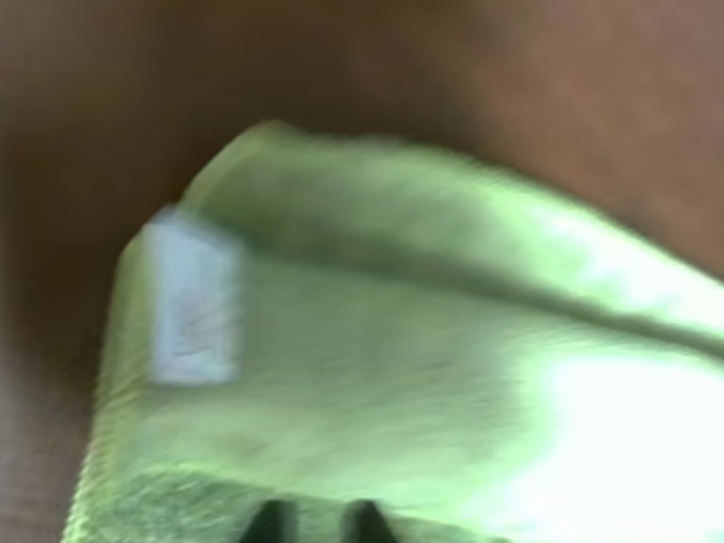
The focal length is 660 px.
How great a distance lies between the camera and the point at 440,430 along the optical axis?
0.172m

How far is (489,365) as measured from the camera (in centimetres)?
17.9

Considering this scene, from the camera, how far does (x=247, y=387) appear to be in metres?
0.144

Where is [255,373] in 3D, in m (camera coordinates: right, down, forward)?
(-0.024, 0.023, 0.145)

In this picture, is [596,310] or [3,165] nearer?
[3,165]

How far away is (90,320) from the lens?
5.12 inches

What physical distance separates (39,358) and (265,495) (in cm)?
6.0

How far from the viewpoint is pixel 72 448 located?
13.4cm

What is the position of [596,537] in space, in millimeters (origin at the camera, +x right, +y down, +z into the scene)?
(76, 86, 215)

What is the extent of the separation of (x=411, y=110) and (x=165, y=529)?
0.365ft

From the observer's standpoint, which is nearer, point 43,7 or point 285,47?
point 43,7

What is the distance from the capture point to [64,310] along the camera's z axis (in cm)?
12.7

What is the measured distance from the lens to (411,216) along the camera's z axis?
16.5 cm

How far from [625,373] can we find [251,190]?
13.3cm

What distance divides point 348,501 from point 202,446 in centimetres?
4.3

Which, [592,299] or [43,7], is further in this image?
[592,299]

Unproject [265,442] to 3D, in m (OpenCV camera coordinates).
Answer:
(-0.022, 0.039, 0.148)

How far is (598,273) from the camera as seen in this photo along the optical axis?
0.202m

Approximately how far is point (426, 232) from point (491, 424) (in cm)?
5.6

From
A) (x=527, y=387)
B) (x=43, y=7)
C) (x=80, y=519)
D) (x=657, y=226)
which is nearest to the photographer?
(x=43, y=7)

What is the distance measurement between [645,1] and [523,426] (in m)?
0.120

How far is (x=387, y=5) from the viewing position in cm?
14.8

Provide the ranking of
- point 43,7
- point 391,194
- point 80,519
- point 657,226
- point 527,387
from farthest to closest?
point 657,226 > point 527,387 > point 391,194 > point 80,519 > point 43,7
